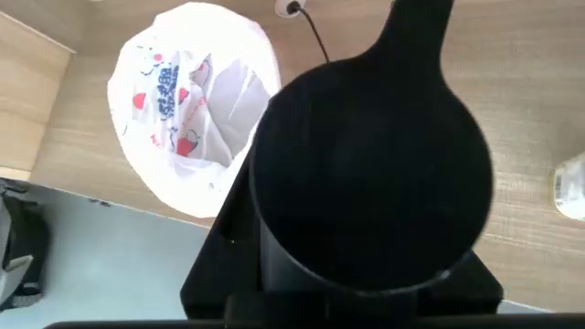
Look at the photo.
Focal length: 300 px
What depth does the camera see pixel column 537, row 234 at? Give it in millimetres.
316 millimetres.
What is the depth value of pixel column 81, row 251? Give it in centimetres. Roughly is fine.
162 centimetres.
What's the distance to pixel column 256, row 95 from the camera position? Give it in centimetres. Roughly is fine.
50 centimetres.
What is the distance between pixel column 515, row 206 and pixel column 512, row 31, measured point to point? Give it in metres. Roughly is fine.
0.22 metres.
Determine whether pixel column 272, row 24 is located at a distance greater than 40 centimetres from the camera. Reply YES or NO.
YES.
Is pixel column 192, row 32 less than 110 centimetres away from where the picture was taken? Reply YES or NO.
YES.
